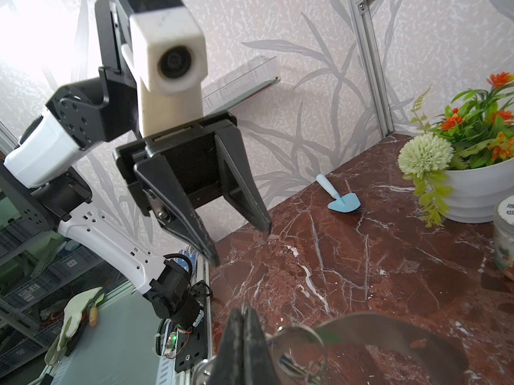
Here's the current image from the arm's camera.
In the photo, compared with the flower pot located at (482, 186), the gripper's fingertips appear lower.
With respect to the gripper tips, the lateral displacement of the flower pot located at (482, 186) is 35.3 cm to the right.
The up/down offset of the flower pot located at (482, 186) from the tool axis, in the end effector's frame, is 4.4 cm down.
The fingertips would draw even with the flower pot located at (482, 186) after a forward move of 21.8 cm.
